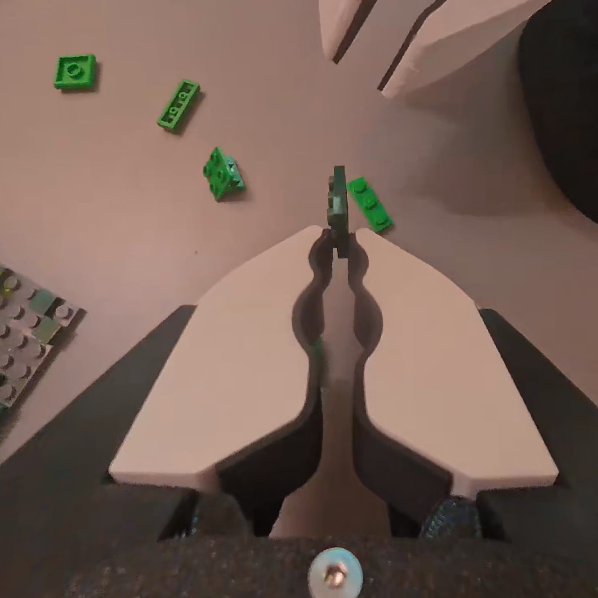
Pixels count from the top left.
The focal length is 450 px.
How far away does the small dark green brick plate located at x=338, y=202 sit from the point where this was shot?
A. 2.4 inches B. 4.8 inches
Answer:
B.
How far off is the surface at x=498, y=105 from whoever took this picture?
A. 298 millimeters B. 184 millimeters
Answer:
B.
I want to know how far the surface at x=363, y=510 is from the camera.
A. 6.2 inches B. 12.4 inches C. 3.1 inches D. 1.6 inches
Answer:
A.
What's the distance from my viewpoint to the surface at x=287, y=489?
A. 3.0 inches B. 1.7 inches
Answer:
A.
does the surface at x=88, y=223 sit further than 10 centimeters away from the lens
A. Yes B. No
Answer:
A.
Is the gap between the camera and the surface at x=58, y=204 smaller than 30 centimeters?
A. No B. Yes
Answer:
B.
